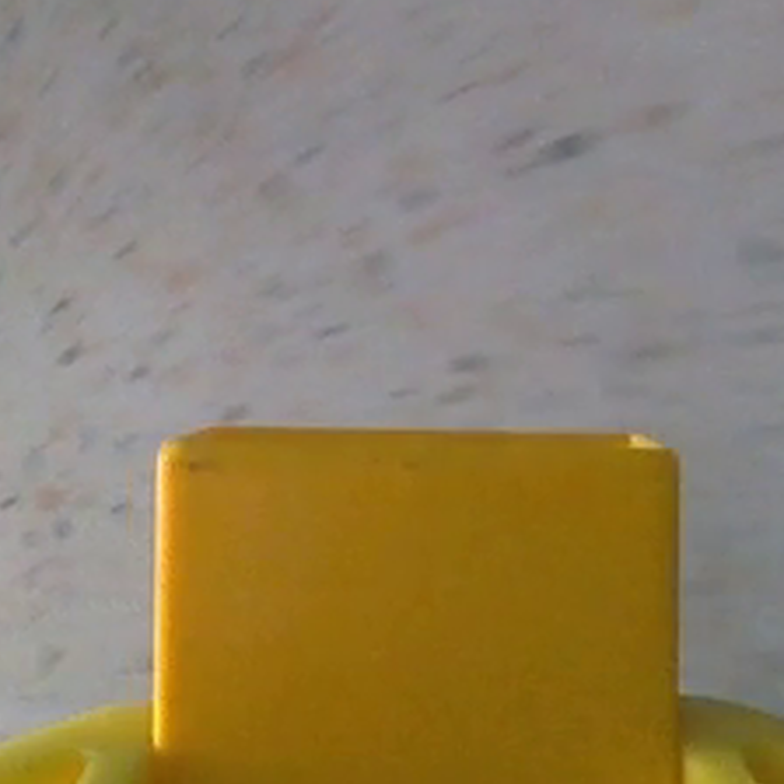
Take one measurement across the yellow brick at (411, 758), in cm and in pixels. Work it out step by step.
Physical span ≈ 3.1 cm
Edges: (154, 755), (675, 763)
Span in pixels = √((675 - 154)² + (763 - 755)²) = 521 px
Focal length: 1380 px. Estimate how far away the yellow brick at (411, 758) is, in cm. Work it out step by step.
Distance from the camera = focal length · physical span / span in pixels = 1380 · 3.1 / 521 = 8.2 cm
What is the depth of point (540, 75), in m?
0.173
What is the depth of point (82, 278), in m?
0.179
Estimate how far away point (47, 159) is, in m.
0.183
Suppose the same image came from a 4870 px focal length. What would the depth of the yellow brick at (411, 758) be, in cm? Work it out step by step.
Distance from the camera = focal length · physical span / span in pixels = 4870 · 3.1 / 521 = 29.0 cm
